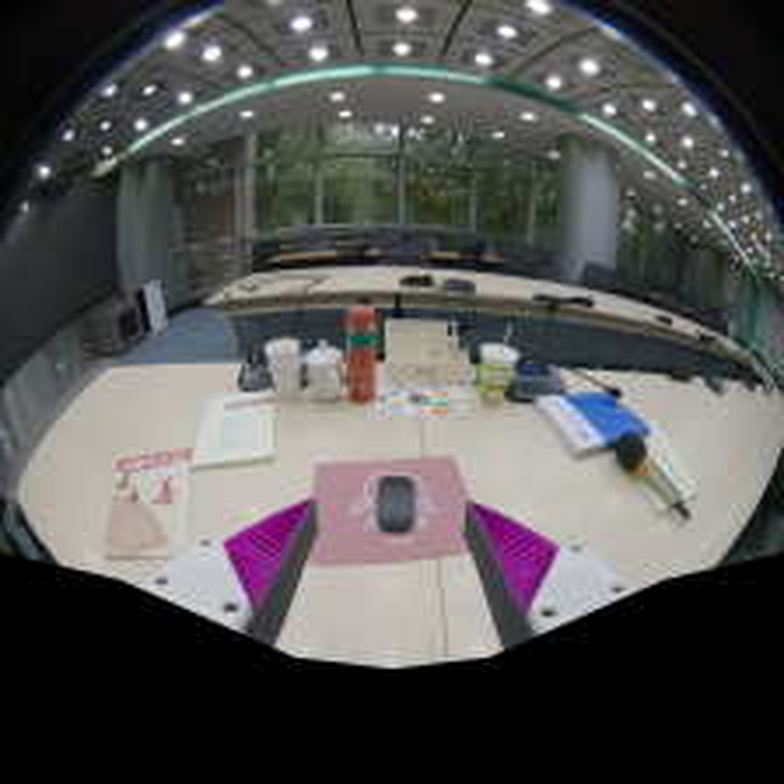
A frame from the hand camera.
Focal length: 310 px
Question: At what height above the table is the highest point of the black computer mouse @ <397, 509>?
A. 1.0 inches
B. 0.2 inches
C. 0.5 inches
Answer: A

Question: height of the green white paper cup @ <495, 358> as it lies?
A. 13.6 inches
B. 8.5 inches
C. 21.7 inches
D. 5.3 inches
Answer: D

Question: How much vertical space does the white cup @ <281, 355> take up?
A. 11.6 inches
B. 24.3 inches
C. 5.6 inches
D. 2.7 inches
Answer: C

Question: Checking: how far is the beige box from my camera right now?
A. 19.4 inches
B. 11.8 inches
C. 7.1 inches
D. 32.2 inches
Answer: D

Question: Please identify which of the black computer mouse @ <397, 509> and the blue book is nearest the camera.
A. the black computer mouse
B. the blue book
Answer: A

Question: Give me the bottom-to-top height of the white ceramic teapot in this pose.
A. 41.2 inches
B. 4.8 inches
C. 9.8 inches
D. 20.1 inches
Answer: B

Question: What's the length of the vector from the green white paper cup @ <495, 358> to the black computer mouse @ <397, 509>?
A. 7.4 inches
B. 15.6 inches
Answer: B

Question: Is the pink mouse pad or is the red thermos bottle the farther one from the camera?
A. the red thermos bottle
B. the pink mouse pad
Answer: A

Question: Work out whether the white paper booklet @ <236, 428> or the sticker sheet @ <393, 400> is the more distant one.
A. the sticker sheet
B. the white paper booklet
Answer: A

